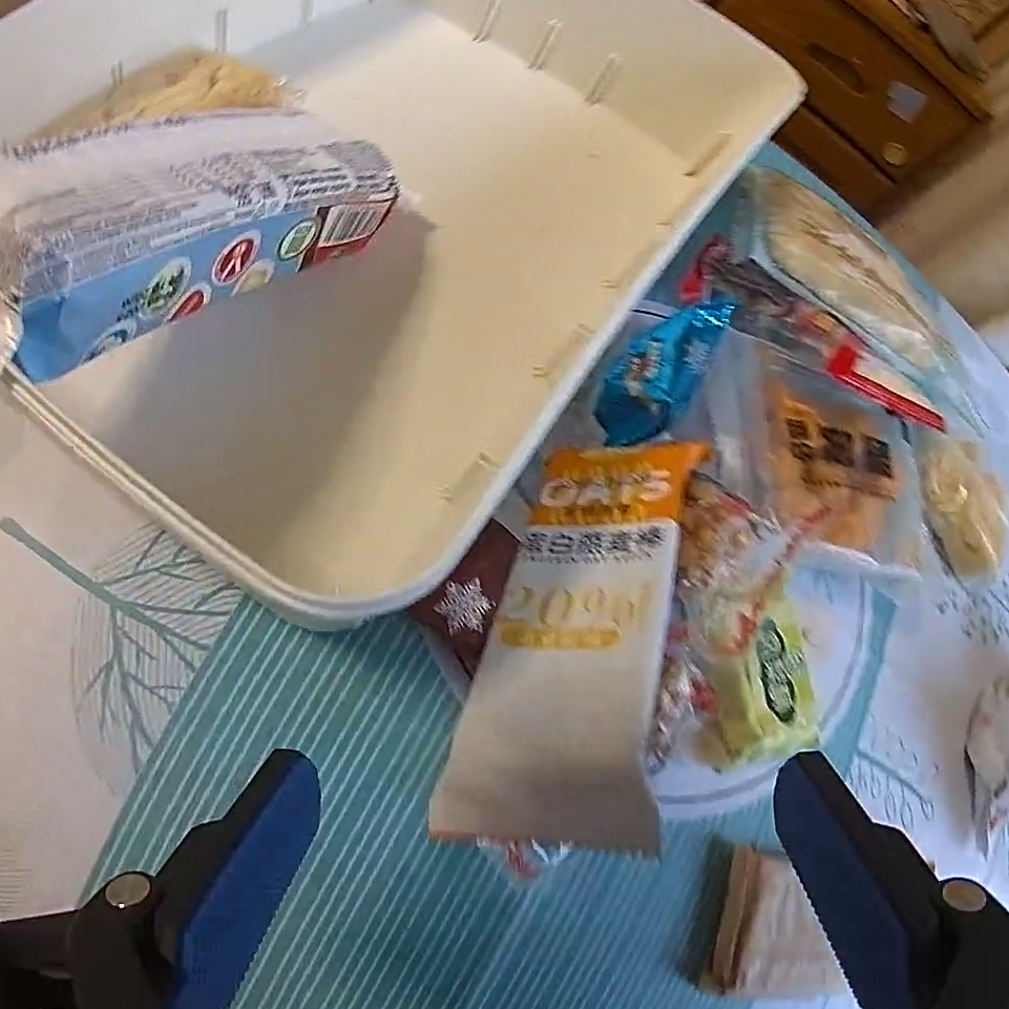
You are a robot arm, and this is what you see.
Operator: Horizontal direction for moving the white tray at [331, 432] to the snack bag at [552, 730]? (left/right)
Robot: right
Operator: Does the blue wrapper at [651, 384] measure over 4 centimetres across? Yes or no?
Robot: no
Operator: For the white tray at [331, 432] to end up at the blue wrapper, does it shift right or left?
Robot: right
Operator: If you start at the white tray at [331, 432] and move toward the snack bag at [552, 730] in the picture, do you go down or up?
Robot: down
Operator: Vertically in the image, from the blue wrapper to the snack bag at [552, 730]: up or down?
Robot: down
